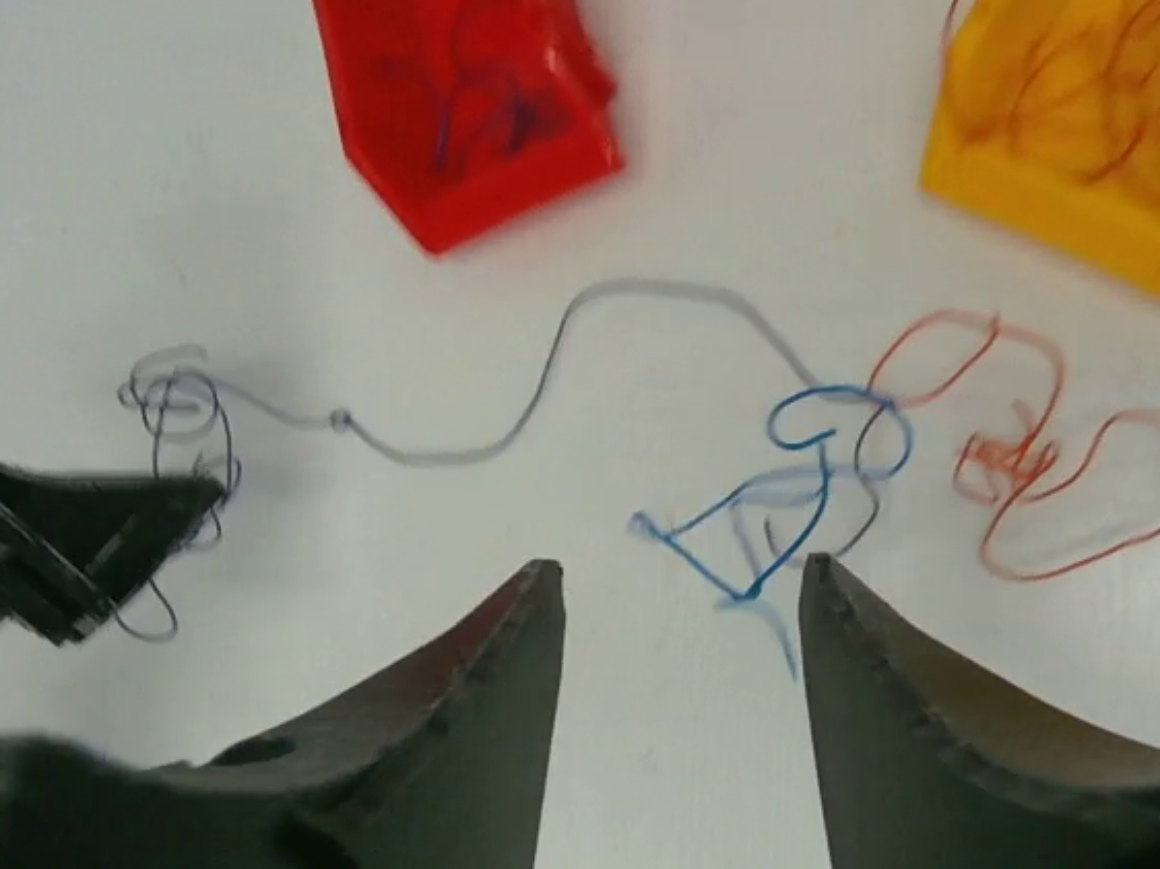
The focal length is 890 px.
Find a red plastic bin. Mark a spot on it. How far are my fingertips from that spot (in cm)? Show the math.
Where the fingertips would meet: pixel (680, 571), depth ≈ 14.9 cm
Red plastic bin: pixel (471, 85), depth ≈ 49.9 cm
Ahead = object depth - fingertip depth = 49.9 - 14.9 = 35.0 cm
Right of the fingertips ≈ -12.1 cm
Down from the fingertips ≈ -23.1 cm
Straight-line distance = √(ahead² + right² + down²) = √(35.0² + (-12.1)² + (-23.1)²) = 43.6 cm
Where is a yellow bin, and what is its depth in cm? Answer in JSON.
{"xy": [1140, 73], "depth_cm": 37.2}
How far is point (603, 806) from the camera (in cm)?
45.3
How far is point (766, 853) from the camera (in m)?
0.422
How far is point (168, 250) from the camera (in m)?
0.588
